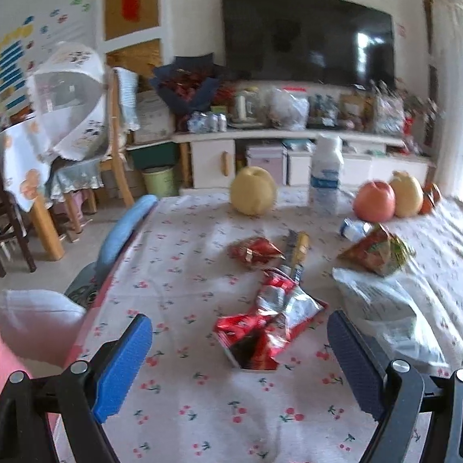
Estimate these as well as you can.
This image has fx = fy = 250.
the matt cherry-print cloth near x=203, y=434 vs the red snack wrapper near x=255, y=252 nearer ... the matt cherry-print cloth
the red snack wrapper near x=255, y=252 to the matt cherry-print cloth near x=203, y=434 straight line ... 20 cm
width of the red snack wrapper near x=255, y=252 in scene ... 4 cm
